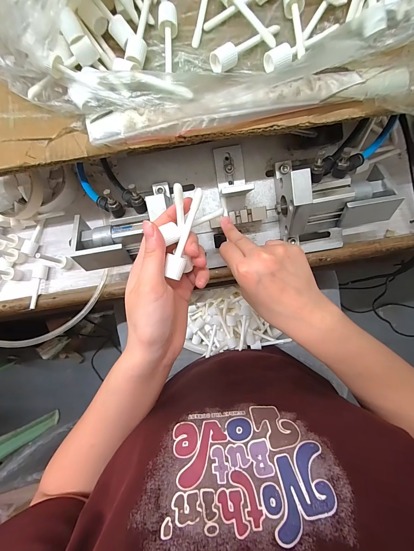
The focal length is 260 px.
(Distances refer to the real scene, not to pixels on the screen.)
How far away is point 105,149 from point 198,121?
0.317 feet

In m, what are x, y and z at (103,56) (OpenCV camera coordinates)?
(-0.104, -0.221, 0.259)

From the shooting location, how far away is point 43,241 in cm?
39.4

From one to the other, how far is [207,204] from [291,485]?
0.296 m

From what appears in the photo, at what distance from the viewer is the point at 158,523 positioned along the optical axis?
16.1 cm

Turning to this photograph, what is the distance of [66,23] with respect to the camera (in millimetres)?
231

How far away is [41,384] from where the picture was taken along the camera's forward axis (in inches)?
45.51

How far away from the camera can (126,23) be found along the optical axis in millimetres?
251

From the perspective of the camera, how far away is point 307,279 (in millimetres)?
242

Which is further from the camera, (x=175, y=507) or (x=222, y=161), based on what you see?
(x=222, y=161)

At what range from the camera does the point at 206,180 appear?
336 millimetres

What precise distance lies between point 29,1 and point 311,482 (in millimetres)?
400

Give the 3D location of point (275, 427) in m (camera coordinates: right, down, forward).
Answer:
(0.056, 0.126, 0.212)

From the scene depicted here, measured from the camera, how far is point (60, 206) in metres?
0.387

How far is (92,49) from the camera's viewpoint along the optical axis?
24.4 cm

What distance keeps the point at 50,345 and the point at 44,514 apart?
3.012 ft

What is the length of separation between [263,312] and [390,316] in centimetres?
111.4

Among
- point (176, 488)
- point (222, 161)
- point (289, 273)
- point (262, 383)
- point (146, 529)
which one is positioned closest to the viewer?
point (146, 529)

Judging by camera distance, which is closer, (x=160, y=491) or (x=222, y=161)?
(x=160, y=491)

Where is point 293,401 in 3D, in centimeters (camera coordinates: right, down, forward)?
(8.7, 12.6, 25.7)

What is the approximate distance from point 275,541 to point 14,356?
1.298 m

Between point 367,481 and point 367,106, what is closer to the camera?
point 367,481

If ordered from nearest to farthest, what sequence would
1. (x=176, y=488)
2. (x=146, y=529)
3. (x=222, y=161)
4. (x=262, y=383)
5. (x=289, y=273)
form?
(x=146, y=529), (x=176, y=488), (x=289, y=273), (x=262, y=383), (x=222, y=161)
